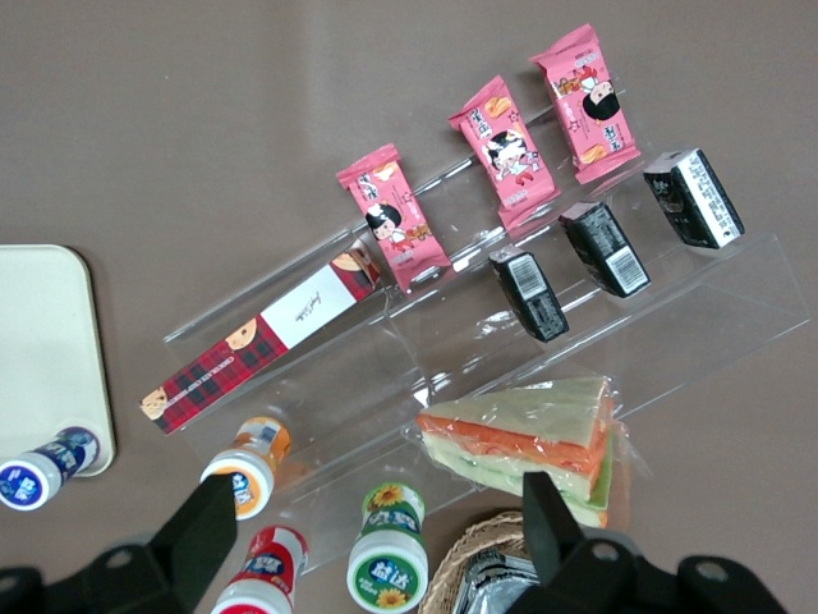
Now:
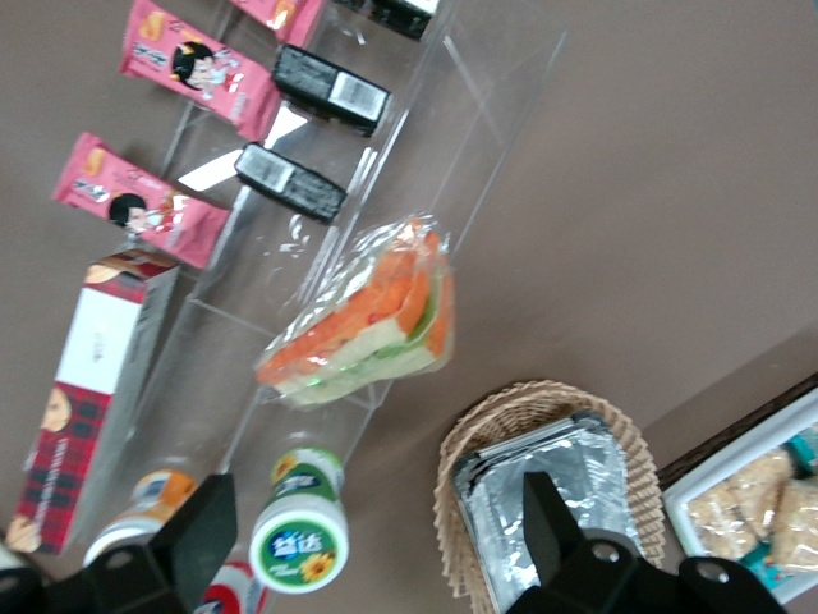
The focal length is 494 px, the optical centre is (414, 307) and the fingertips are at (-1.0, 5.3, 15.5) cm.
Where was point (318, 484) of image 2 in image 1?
[418, 532]
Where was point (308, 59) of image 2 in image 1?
[611, 223]
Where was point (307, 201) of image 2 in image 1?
[538, 317]
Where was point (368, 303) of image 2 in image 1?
[576, 457]
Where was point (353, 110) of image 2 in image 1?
[616, 277]
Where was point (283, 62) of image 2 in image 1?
[593, 214]
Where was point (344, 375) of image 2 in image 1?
[502, 475]
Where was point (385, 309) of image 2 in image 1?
[583, 467]
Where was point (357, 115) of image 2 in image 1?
[616, 281]
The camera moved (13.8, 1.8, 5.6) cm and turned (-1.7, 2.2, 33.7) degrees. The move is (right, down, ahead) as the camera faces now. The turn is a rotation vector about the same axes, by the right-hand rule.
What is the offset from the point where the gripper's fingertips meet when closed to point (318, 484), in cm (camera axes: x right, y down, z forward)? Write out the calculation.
Same point in image 1: (418, 532)
Lens distortion: small
Without the rotation = (418, 532) rotated by (1.7, -2.2, -33.7) degrees = (518, 481)
Parallax in x = 518 - 318 = 200 px
Pixels from centre = 518 - 414 = 104 px
Depth = (focal length × move right - pixels from centre × move ahead) / parallax = (494 × 13.8 - 104 × 5.6) / 200 = (6817.2 - 582.4) / 200 = 6234.8 / 200 = 31.2 cm
Right of the camera = (x - centre x) × depth / focal length = (318 - 414) × 31.2 / 494 = -6.1 cm
Down from the camera = (y - centre y) × depth / focal length = (484 - 307) × 31.2 / 494 = 11.2 cm
Offset = (right, down, depth) - fingertips = (-6.1, 11.2, 31.2) - (-1.0, 5.3, 15.5) = (-5.1, 5.9, 15.7) cm
Is that point where the fingertips would close? no
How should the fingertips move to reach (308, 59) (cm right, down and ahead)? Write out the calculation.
Same point in image 1: (611, 223)
Lens distortion: small
Without the rotation = (611, 223) rotated by (1.7, -2.2, -33.7) degrees = (509, 120)
Parallax in x = 509 - 308 = 201 px
Pixels from centre = 509 - 414 = 95 px
Depth = (focal length × move right - pixels from centre × move ahead) / parallax = (494 × 13.8 - 95 × 5.6) / 201 = (6817.2 - 532) / 201 = 6285.2 / 201 = 31.3 cm
Right of the camera ≈ -6.8 cm
Down from the camera ≈ -15.9 cm
Offset = (right, down, depth) - fingertips = (-6.8, -15.9, 31.3) - (-1.0, 5.3, 15.5) = (-5.8, -21.2, 15.8) cm
Is that point where the fingertips would close? no
